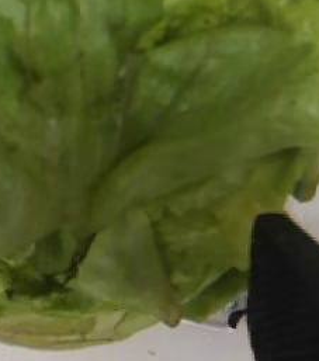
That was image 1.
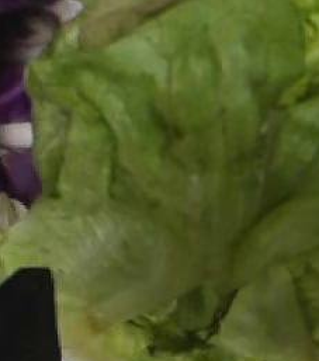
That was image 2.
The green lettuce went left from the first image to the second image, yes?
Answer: no
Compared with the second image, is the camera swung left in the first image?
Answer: no
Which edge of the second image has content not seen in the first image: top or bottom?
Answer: top
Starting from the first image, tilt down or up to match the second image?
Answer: up
